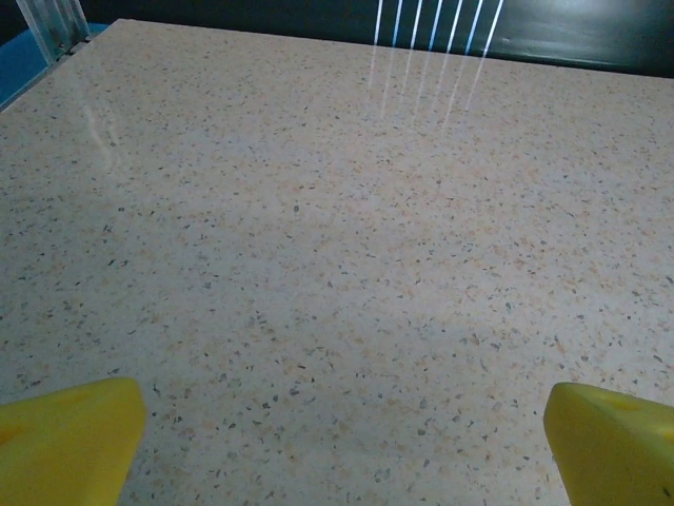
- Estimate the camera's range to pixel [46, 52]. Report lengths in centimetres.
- 39.2 cm.
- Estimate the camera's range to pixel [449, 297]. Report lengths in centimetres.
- 20.5 cm.
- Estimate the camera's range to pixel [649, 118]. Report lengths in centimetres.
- 34.1 cm.
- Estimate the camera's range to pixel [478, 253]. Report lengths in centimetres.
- 22.7 cm.
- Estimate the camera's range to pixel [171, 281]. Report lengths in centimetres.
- 20.0 cm.
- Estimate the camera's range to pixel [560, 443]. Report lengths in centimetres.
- 8.7 cm.
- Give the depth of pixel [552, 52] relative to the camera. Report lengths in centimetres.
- 40.3 cm.
